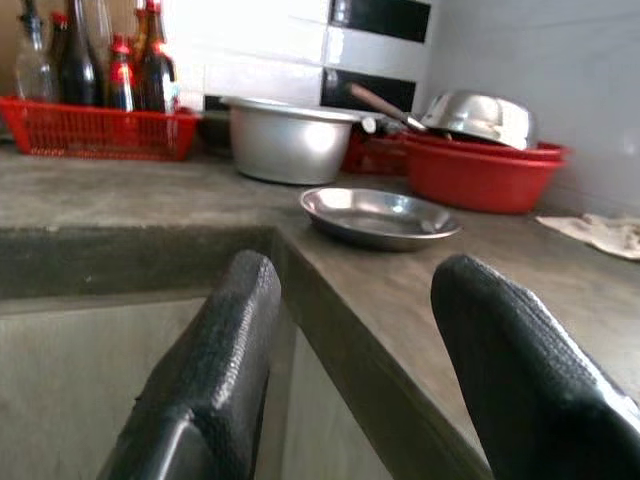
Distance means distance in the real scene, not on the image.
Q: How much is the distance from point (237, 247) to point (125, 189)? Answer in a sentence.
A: The actual distance between point (237, 247) and point (125, 189) is close to 19.3 cm.
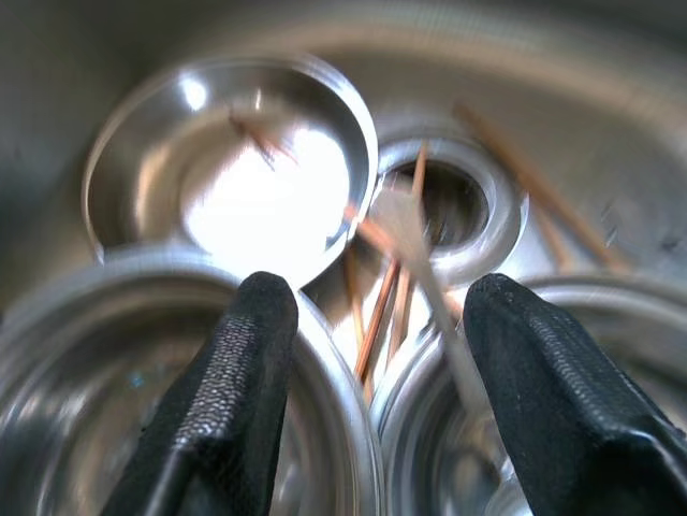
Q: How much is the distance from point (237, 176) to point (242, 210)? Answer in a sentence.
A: The actual distance between point (237, 176) and point (242, 210) is close to 2.3 cm.
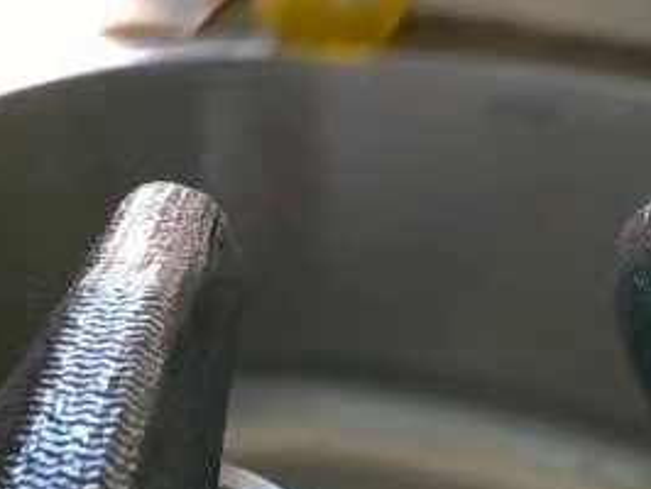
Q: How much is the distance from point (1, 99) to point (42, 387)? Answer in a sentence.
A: The actual distance between point (1, 99) and point (42, 387) is close to 36.0 cm.
